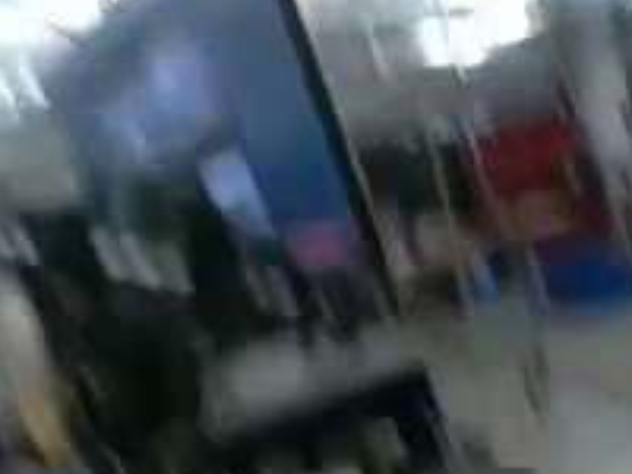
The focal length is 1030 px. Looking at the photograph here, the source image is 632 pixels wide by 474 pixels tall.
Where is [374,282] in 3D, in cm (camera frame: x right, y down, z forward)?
(6.7, 5.0, 113.1)

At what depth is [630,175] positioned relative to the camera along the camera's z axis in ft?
17.979

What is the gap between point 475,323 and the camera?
19.608 feet

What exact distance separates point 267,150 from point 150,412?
1.759 feet

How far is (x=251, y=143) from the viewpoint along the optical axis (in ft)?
4.032

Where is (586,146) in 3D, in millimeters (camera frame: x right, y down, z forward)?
(1462, -497, 5472)

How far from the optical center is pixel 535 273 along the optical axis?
19.010 feet

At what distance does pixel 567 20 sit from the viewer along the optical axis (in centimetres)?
535.3

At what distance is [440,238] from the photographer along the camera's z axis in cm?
579.8

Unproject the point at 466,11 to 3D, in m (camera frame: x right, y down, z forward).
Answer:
(0.777, -1.145, 5.303)

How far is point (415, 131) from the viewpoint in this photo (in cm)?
556.6

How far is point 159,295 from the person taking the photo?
65.2cm

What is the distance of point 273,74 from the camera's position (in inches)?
45.46
